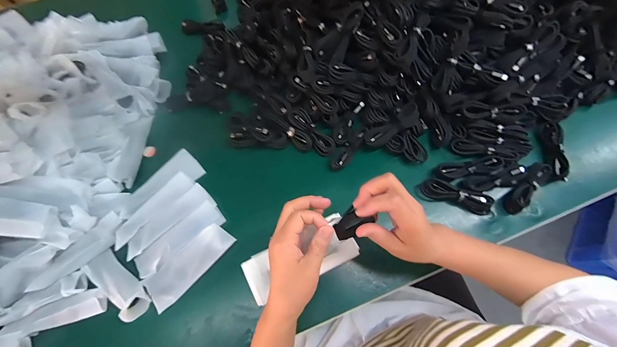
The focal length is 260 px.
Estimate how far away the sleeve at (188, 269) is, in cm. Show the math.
Endpoints: (151, 299), (230, 234)
True span ≈ 16.7 cm
Apparent span = √((230 − 151)² + (299 − 234)²) = 102 px
Depth = focal length × true span ÷ apparent span = 260 × 16.7 ÷ 102 = 42.6 cm
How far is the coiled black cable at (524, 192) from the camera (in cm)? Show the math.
Endpoints: (547, 164), (507, 212)
True span ≈ 10.9 cm
Apparent span = √((547 − 507)² + (212 − 164)²) = 62 px
Depth = focal length × true span ÷ apparent span = 260 × 10.9 ÷ 62 = 45.7 cm
